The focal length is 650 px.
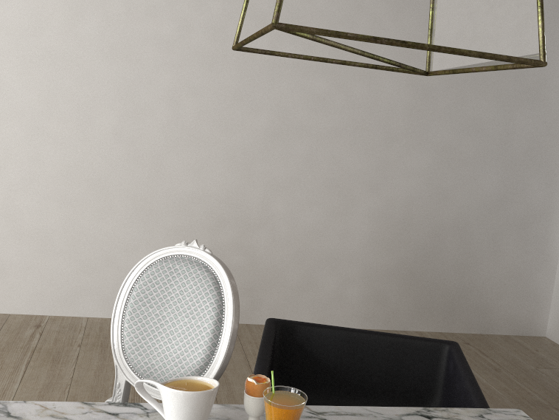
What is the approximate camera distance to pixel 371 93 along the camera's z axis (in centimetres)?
361

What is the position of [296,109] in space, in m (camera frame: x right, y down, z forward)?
(0.09, -0.55, 3.54)

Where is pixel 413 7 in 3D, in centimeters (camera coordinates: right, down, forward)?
(74, -112, 357)

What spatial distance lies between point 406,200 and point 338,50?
94 cm

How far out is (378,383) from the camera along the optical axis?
6.23ft

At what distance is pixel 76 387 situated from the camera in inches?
105

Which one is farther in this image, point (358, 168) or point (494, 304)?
point (494, 304)

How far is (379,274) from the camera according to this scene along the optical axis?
380cm

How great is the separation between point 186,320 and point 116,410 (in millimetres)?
403

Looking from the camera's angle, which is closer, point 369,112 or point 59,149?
point 59,149

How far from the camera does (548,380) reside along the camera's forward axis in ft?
11.0

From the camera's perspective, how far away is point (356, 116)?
142 inches

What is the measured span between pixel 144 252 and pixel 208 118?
79cm

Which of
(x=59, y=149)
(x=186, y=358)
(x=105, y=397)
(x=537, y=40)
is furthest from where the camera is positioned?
(x=59, y=149)

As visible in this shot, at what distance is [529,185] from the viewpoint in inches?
153

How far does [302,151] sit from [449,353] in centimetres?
190

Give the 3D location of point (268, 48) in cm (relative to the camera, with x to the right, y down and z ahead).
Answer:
(-6, -86, 346)

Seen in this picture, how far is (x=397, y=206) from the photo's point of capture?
375 centimetres

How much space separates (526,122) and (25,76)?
9.12 feet

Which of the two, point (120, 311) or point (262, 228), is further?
point (262, 228)

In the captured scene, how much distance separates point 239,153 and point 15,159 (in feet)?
3.73

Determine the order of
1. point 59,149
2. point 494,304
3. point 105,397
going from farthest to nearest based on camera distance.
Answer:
point 494,304 > point 59,149 > point 105,397

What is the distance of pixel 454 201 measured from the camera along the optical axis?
3.82m
